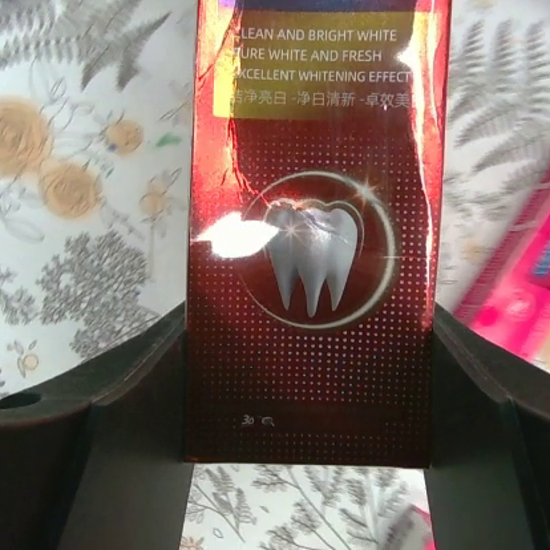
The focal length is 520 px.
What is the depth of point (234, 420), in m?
0.113
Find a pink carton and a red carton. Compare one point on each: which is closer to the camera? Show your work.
Pink carton: pixel (514, 303), depth ≈ 26.6 cm
Red carton: pixel (324, 8), depth ≈ 11.5 cm
Depths: 11.5 < 26.6
Answer: red carton
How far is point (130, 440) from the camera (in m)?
0.079
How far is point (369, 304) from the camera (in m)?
0.114
